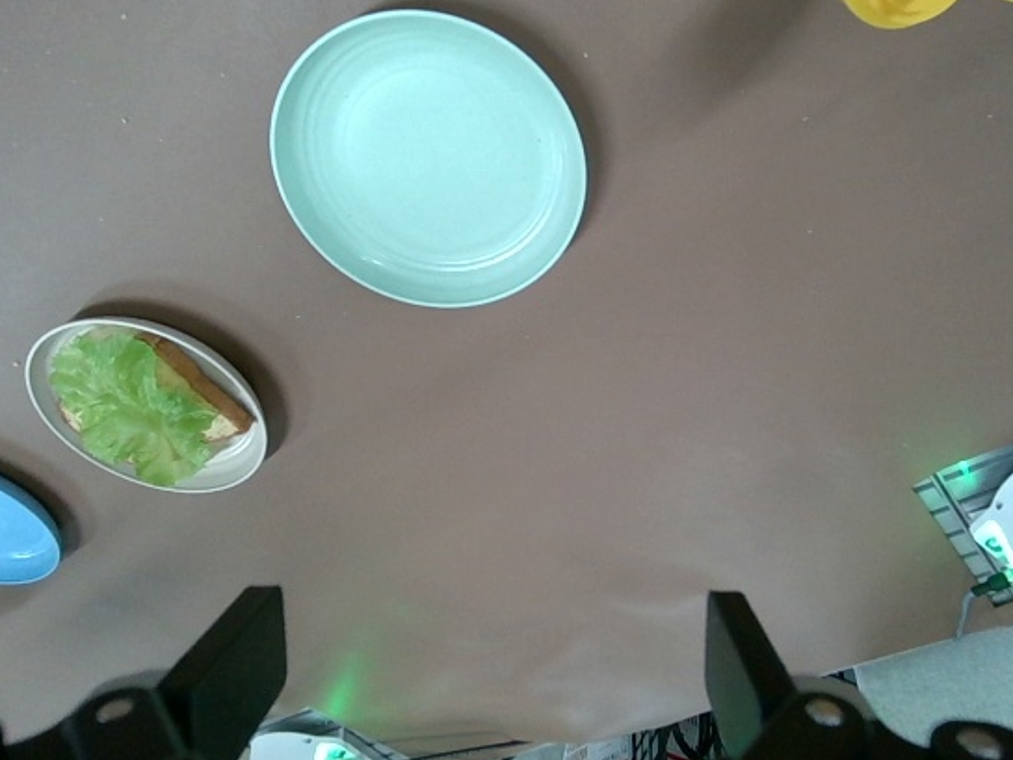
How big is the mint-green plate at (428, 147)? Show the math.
Actual size ≈ 19.9 cm
Edges: (272, 158), (584, 158)
Apparent size = 584 − 272 = 312 px
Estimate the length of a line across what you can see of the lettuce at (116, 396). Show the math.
Actual size ≈ 14.7 cm
Edges: (64, 345), (193, 471)
Apparent size = √((193 − 64)² + (471 − 345)²) = 180 px
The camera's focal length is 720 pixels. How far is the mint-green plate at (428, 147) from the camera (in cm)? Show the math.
Distance = focal length × actual size ÷ apparent size = 720 × 19.9 ÷ 312 = 45.9 cm
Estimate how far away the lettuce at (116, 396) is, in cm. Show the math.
Distance = focal length × actual size ÷ apparent size = 720 × 14.7 ÷ 180 = 58.8 cm
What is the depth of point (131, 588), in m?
0.855
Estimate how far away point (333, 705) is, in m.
1.031
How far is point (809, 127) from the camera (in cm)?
44.2
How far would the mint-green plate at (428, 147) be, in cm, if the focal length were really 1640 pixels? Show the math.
Distance = focal length × actual size ÷ apparent size = 1640 × 19.9 ÷ 312 = 104.6 cm
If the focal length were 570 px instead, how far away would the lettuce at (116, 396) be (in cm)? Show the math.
Distance = focal length × actual size ÷ apparent size = 570 × 14.7 ÷ 180 = 46.5 cm
